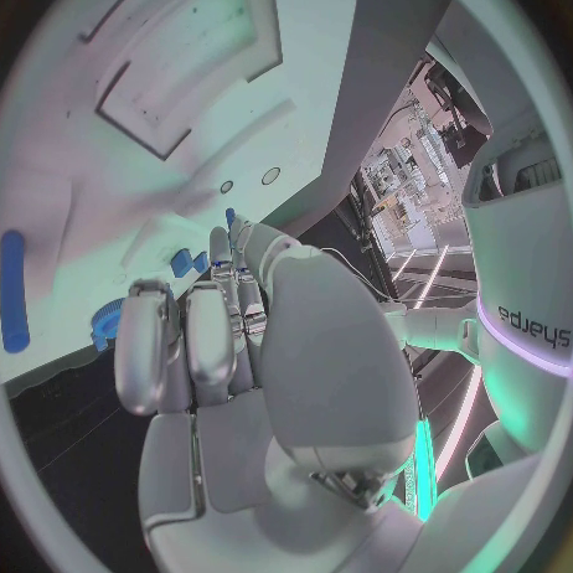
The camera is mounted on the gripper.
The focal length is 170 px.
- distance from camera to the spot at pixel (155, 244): 0.121 meters
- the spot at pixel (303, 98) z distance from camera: 0.094 meters
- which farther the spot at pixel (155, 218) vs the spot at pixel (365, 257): the spot at pixel (365, 257)
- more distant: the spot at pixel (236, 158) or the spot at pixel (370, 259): the spot at pixel (370, 259)
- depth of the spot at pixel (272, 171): 0.154 meters
